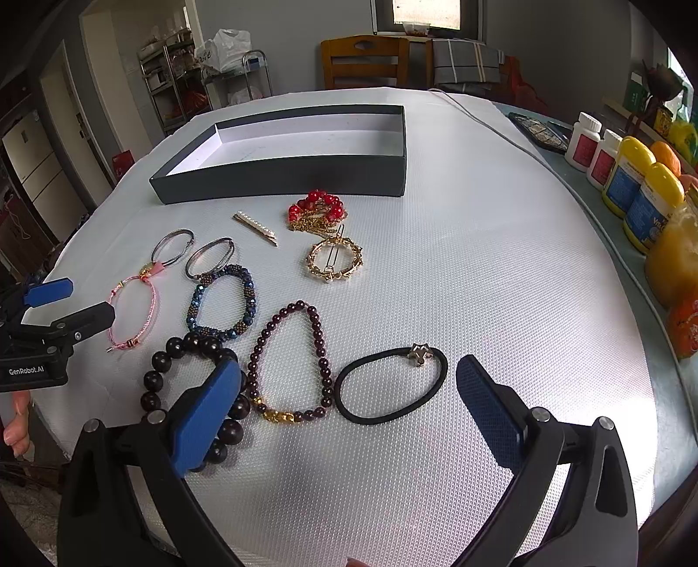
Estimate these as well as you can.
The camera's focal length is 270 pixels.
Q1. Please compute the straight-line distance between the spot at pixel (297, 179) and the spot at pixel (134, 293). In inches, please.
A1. They're about 7.5 in apart.

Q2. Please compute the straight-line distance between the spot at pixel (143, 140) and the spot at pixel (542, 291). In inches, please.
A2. They're about 110.7 in apart.

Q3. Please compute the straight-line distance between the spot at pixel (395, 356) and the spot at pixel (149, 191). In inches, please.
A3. They're about 16.6 in apart.

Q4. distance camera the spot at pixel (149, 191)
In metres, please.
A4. Approximately 0.319 m.

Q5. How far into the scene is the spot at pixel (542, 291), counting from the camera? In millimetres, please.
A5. I'd say 160 mm.

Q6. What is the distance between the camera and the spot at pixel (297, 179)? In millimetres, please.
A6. It's 232 mm away.

